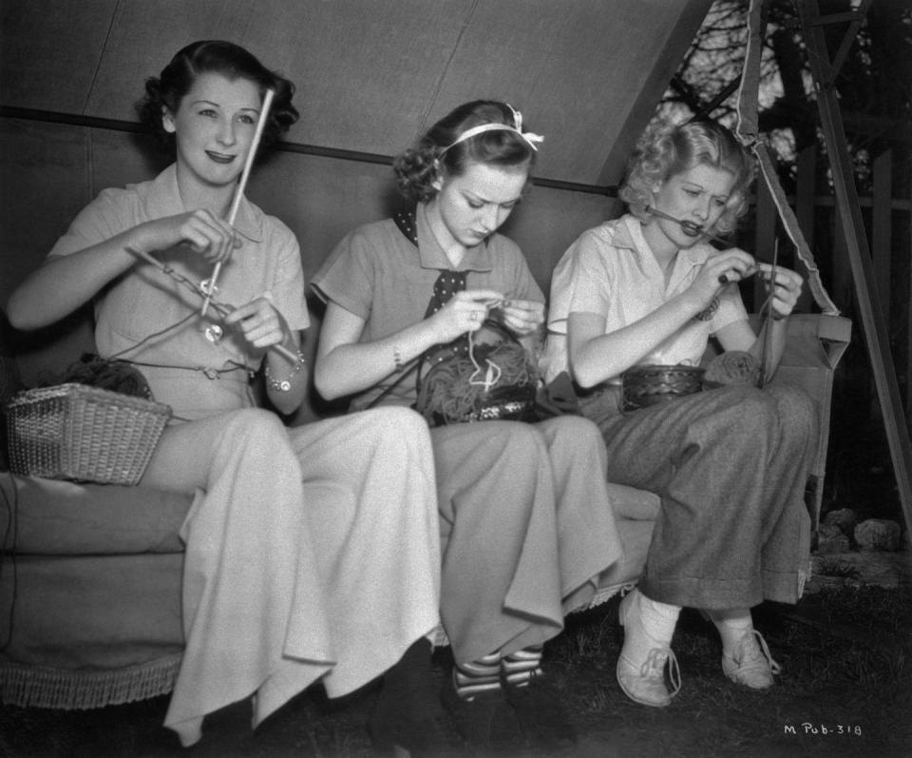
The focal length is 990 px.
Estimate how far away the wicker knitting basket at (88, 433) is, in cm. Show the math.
Edges: (6, 411), (165, 429)
Real size ≈ 28.6 cm
Apparent size = √((165 - 6)² + (429 - 411)²) = 160 px
Depth = focal length · real size / apparent size = 990 · 28.6 / 160 = 177.0 cm
